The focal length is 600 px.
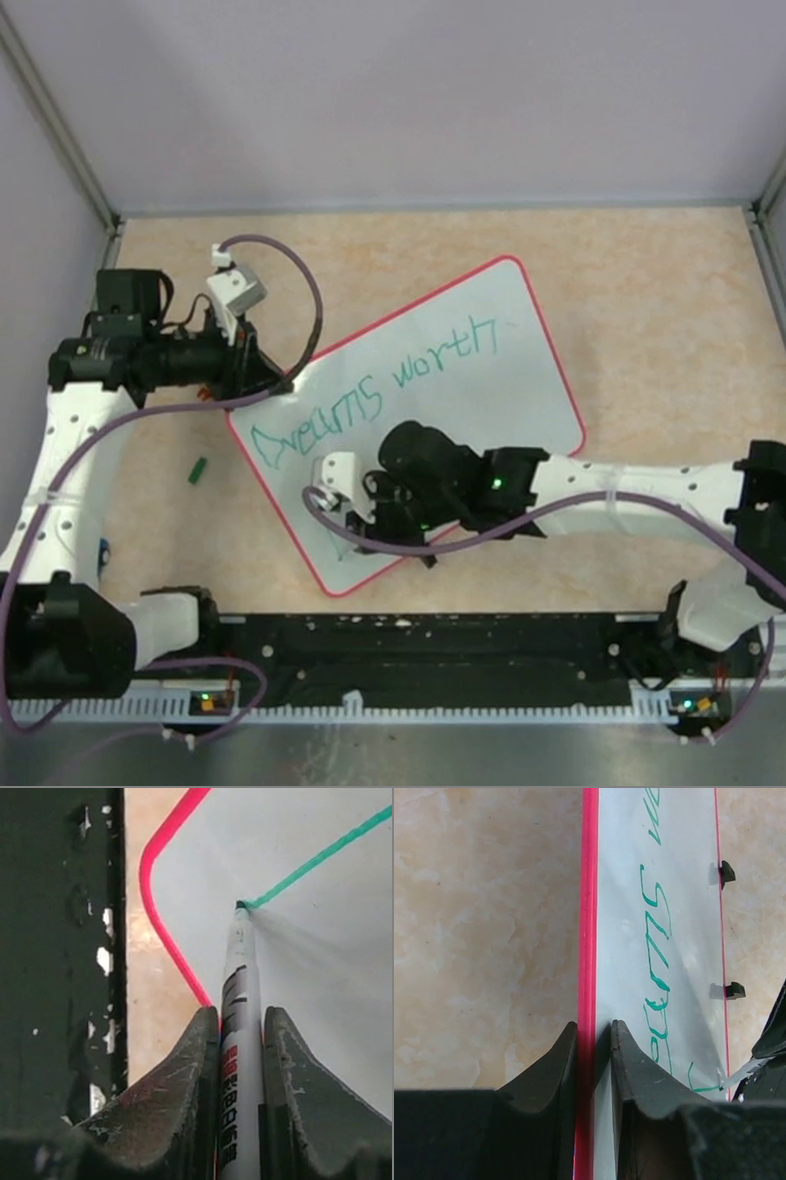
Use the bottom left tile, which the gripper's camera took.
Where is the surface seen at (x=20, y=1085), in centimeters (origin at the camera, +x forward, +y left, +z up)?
(26.5, 7.3, -4.2)

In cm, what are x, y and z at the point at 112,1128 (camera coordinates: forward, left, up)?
(7.6, 1.0, -1.7)

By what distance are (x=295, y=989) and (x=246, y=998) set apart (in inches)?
2.04

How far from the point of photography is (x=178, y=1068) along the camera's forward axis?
0.329ft

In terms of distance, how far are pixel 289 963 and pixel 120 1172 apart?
0.150m

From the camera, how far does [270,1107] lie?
0.088m

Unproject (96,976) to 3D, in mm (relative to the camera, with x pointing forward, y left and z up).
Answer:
(259, 41, 4)

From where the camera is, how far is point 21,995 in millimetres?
263

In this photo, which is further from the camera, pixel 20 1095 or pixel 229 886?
pixel 20 1095

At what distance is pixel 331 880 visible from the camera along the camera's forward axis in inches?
6.19

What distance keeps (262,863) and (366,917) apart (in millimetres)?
37

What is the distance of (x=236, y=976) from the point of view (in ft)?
0.493

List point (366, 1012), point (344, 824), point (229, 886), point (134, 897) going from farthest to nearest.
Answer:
point (134, 897)
point (229, 886)
point (366, 1012)
point (344, 824)

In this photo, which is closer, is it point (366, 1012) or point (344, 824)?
point (344, 824)

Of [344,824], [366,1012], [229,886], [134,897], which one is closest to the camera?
[344,824]

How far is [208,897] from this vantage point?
0.200m

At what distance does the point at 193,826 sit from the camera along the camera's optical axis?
0.190m

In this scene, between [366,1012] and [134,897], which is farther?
[134,897]

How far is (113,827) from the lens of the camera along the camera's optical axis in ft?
0.839

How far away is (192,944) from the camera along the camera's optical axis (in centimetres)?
21.8

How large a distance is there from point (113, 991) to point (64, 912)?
0.039 m

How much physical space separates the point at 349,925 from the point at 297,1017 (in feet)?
0.140

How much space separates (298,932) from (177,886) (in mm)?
53
